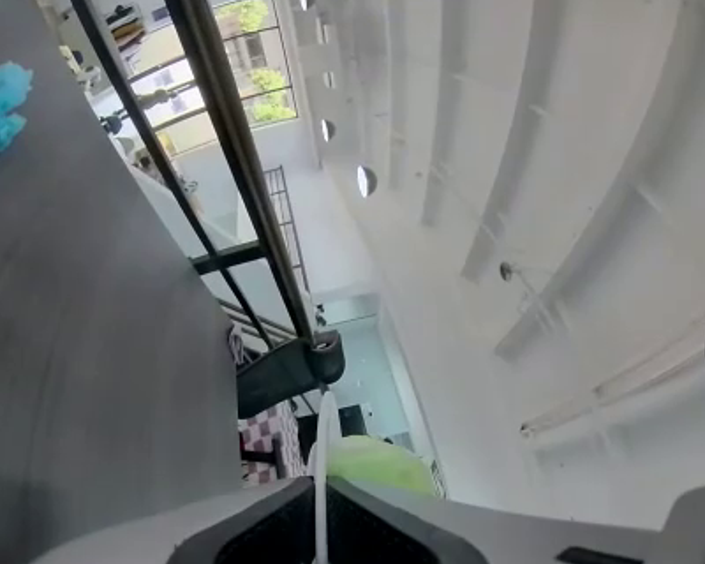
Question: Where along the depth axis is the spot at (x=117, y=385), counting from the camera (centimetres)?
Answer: 24.2 cm, roughly.

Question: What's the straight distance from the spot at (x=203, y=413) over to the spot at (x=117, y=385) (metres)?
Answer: About 0.241 m, straight-line.

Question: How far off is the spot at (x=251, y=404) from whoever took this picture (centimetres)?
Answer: I'd estimate 87.0 cm.

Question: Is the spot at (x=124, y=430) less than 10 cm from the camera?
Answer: No

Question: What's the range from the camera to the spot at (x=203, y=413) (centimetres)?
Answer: Roughly 43.8 cm.

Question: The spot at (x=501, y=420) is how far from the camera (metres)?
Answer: It's about 2.877 m away.

